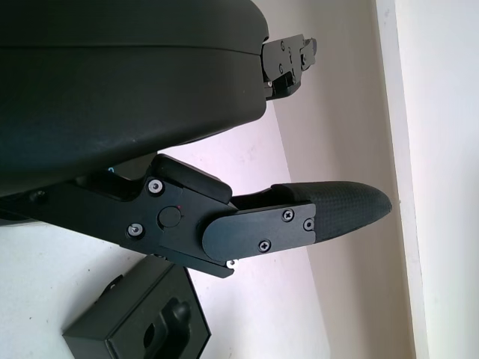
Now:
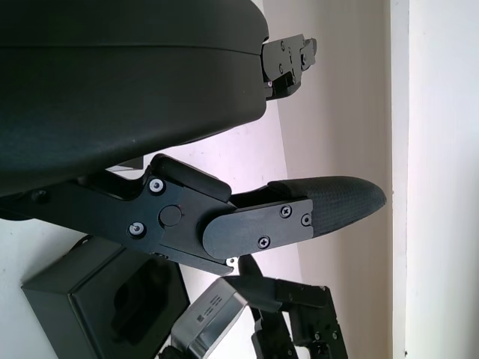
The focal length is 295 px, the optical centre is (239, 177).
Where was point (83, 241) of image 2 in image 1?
[111, 286]
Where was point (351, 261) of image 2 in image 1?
[365, 272]
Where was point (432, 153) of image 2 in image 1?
[434, 162]
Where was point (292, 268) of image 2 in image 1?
[307, 283]
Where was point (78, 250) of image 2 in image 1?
[108, 295]
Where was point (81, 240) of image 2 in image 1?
[109, 285]
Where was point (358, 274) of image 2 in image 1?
[373, 284]
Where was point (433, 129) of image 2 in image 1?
[432, 140]
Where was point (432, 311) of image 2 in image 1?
[453, 317]
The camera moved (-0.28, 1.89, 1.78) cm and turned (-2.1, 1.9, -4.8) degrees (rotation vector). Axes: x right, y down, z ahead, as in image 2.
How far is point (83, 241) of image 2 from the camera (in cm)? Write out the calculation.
Match in image 1: (111, 286)
Lens distortion: small
With the camera's turn undone = (111, 286) rotated by (2.1, -1.9, 4.8) degrees = (93, 264)
Disparity in y = 264 - 241 = 23 px
Pixels from centre = 264 - 177 = 87 px
Depth = (focal length * move down - pixels from centre * move ahead) / disparity = (295 * 1.89 - 87 * 1.78) / 23 = (557.55 - 154.86) / 23 = 402.69 / 23 = 17.5 cm
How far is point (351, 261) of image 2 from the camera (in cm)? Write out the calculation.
Match in image 1: (365, 272)
Lens distortion: small
With the camera's turn undone = (365, 272) rotated by (2.1, -1.9, 4.8) degrees = (345, 269)
Disparity in y = 269 - 261 = 8 px, too small to triangulate
Depth by eye: about 48.7 cm
